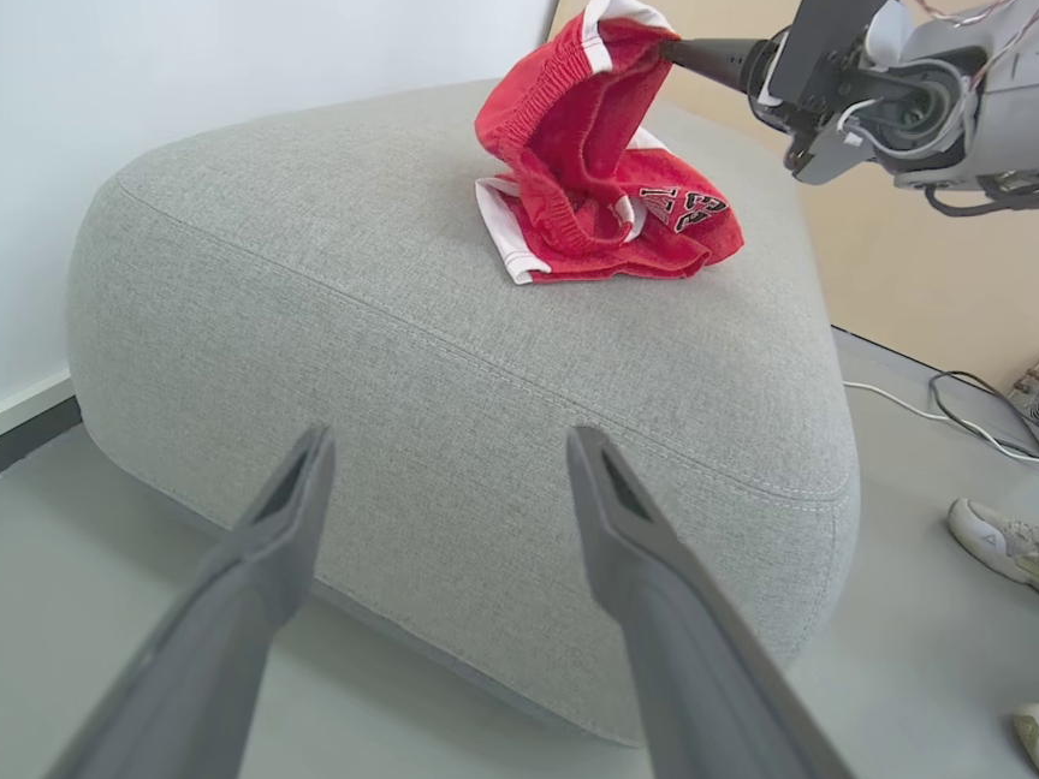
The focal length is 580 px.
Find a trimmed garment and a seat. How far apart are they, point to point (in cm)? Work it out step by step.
Trimmed garment: pixel (591, 171), depth ≈ 36.4 cm
Seat: pixel (447, 326), depth ≈ 33.0 cm
Gap across the image ≈ 13.7 cm
Depth gap = 36.4 − 33.0 = 3.4 cm
Distance = √(gap across the image² + depth gap²) = √(13.7² + 3.4²) = 14.1 cm
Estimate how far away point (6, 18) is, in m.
0.383
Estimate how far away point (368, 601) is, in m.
0.413
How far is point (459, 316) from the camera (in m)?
0.332
